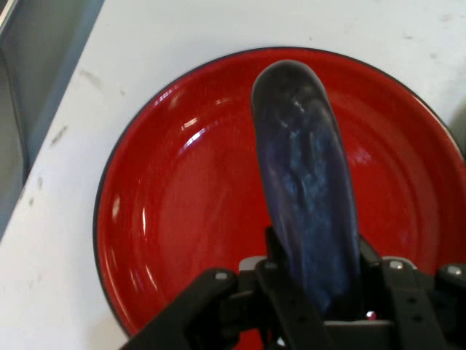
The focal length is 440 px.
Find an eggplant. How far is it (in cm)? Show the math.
Pixel: (309, 197)
Opposite edges: (265, 200), (352, 182)
Apparent size = sqrt((352 - 265)**2 + (200 - 182)**2) = 89 px
True size ~ 3.1 cm
Depth = focal length * true size / apparent size = 440 * 3.1 / 89 = 15.3 cm
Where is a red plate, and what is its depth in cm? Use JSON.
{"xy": [183, 219], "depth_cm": 31.7}
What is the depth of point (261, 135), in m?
0.159
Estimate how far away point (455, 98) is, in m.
0.333
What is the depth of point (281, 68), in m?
0.164
